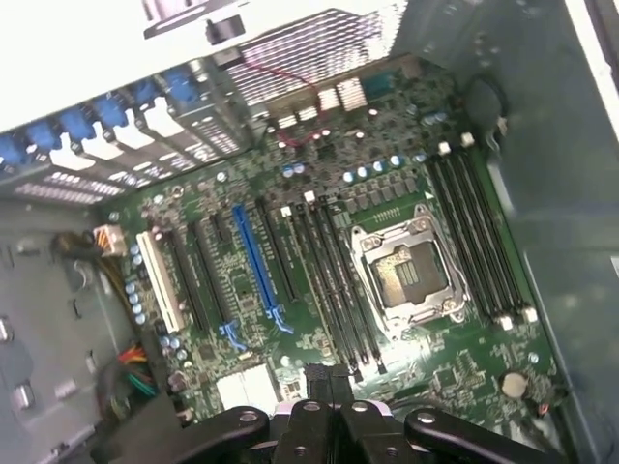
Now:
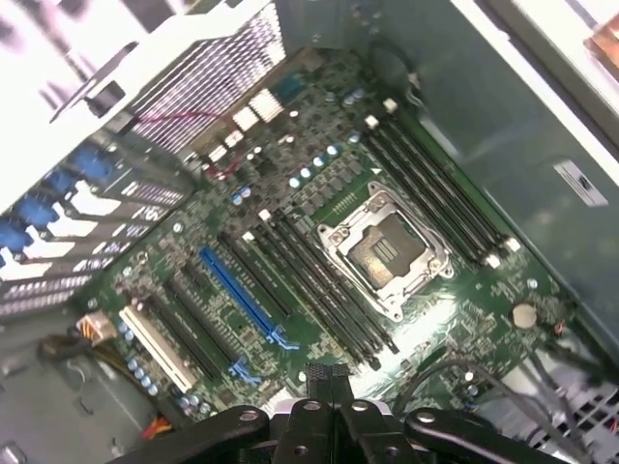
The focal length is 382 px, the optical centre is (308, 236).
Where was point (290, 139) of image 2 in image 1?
[360, 135]
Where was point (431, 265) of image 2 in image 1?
[446, 304]
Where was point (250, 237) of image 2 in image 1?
[288, 212]
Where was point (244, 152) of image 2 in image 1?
[311, 130]
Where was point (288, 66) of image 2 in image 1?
[386, 65]
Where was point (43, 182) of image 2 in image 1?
[129, 85]
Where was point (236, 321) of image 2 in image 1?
[242, 285]
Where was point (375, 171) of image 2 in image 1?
[427, 196]
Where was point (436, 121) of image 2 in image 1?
[504, 171]
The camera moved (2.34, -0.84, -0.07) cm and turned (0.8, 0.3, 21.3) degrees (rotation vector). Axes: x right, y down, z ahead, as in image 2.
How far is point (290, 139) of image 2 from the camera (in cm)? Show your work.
Match in image 1: (360, 135)
Lens distortion: small
Corrected for the turn = (360, 135) rotated by (-0.8, -0.3, -21.3) degrees = (319, 129)
Disparity in x = 319 − 290 = 29 px
Pixels from centre = 319 − 308 = 11 px
Depth = (focal length × move right − pixels from centre × move ahead) ÷ disparity = (382 × 2.34 − 11 × (-0.07)) ÷ 29 = (893.88 − (-0.77)) ÷ 29 = 894.65 ÷ 29 = 30.8 cm
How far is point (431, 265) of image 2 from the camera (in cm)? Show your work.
Match in image 1: (446, 304)
Lens distortion: small
Corrected for the turn = (446, 304) rotated by (-0.8, -0.3, -21.3) degrees = (460, 255)
Disparity in x = 460 − 431 = 29 px
Pixels from centre = 460 − 308 = 152 px
Depth = (focal length × move right − pixels from centre × move ahead) ÷ disparity = (382 × 2.34 − 152 × (-0.07)) ÷ 29 = (893.88 − (-10.64)) ÷ 29 = 904.52 ÷ 29 = 31.2 cm
